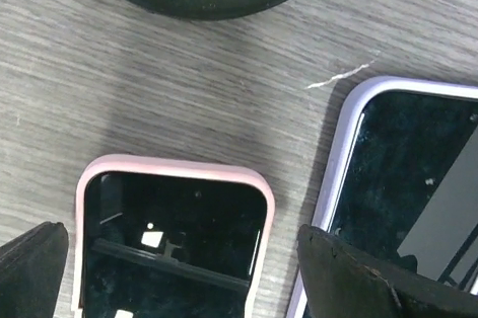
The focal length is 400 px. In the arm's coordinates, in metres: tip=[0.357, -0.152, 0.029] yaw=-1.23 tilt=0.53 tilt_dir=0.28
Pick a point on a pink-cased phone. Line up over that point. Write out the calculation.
Pink-cased phone: at (147, 211)
Where the gripper would land: (181, 227)
Offset right in the picture ≈ -0.013 m
Offset up in the picture ≈ 0.007 m
Picture right, in the arm's axes = (cos(yaw), sin(yaw)) = (cos(-1.23), sin(-1.23)) = (0.334, -0.942)
Picture up, in the arm's axes = (-sin(yaw), cos(yaw)) = (0.942, 0.334)
Move = offset right * picture right + offset up * picture up = -0.013 * (0.334, -0.942) + 0.007 * (0.942, 0.334) = (0.002, 0.015) m
Goal = tip + move = (0.357, -0.152) + (0.002, 0.015) = (0.359, -0.137) m
Length of the move = sqrt(0.002^2 + 0.015^2) = 0.015 m
Lined up to begin with (within 0.02 m)? 0.015 < 0.02, so yes
